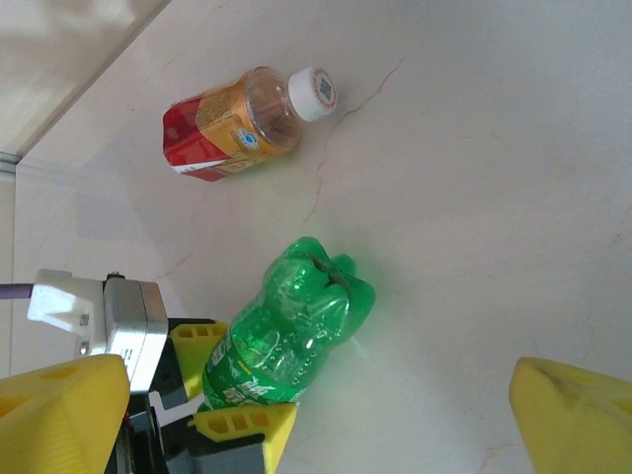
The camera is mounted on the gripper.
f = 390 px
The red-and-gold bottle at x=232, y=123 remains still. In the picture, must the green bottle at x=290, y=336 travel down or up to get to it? up
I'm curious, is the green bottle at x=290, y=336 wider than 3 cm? yes
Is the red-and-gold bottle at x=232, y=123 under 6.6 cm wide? yes
